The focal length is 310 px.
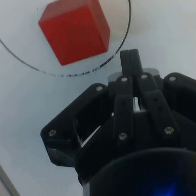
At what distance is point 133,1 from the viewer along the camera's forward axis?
12.24 inches

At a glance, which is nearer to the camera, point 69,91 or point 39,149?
point 69,91

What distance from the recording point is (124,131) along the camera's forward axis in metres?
0.144

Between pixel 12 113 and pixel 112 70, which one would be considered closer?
pixel 112 70

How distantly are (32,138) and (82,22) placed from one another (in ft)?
0.746

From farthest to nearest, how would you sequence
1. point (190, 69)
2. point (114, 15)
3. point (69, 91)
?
1. point (69, 91)
2. point (190, 69)
3. point (114, 15)

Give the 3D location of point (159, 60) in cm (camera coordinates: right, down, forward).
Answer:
(6.8, -4.2, 34.7)

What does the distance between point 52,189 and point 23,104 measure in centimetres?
18.2

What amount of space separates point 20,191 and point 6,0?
13.09 inches

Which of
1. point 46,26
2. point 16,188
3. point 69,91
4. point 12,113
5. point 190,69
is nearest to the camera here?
point 46,26

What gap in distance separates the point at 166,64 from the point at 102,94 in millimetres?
179

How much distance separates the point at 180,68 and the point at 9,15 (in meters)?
0.194

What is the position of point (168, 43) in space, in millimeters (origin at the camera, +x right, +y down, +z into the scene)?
(75, -58, 335)

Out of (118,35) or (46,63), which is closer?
(118,35)

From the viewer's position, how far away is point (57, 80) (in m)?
0.377

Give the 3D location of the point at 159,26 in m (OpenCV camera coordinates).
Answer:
(0.063, -0.073, 0.324)

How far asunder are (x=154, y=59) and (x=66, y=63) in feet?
0.347

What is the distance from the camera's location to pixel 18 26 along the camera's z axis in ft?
1.109

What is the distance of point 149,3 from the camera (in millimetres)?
311

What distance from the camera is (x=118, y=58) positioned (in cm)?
35.0

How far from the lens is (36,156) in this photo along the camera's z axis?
1.534 ft

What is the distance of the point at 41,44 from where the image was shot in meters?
0.349

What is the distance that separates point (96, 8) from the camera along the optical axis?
0.963 feet
